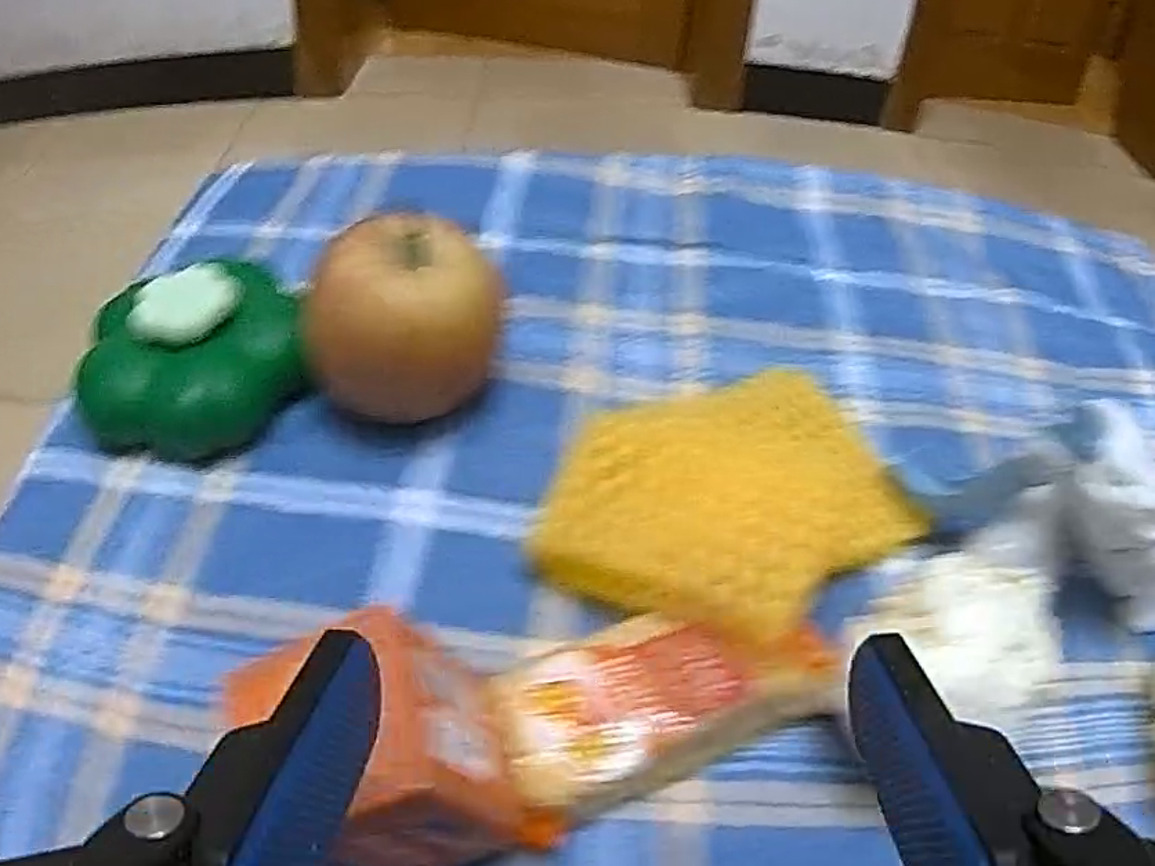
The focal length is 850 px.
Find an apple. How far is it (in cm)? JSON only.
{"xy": [404, 321], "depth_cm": 24.8}
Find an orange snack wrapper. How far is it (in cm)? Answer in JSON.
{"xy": [650, 714], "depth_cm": 19.4}
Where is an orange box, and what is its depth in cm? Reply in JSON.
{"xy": [415, 756], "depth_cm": 14.3}
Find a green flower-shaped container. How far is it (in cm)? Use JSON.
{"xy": [194, 362], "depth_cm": 25.6}
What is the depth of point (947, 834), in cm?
7.5
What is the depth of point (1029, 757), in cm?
21.1
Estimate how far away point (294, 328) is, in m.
0.279
